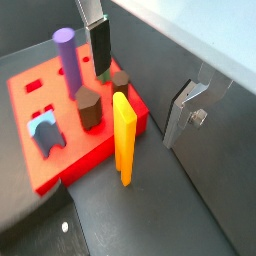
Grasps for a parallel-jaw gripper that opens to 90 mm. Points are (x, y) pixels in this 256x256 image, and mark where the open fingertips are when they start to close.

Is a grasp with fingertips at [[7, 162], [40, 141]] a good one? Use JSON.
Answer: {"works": false, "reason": "finger_hits_object"}

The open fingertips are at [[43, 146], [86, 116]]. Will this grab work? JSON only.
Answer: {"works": false, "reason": "finger_hits_object"}

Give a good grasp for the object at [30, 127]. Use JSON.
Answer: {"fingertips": [[33, 147], [62, 126]]}

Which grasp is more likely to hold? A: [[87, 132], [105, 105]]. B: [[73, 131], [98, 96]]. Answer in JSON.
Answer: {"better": "B", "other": "blocked"}

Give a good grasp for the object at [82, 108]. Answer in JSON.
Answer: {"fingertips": [[73, 119], [108, 107]]}

